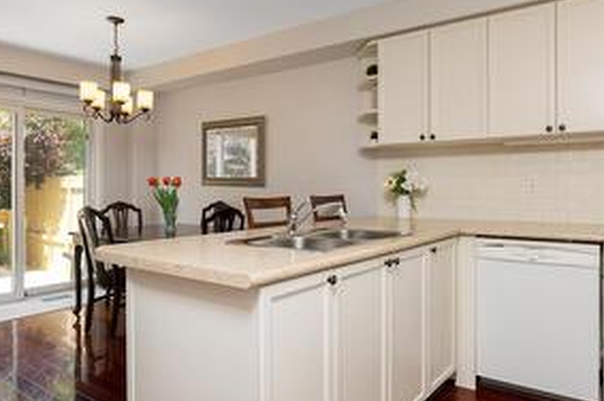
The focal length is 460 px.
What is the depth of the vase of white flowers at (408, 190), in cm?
334.8
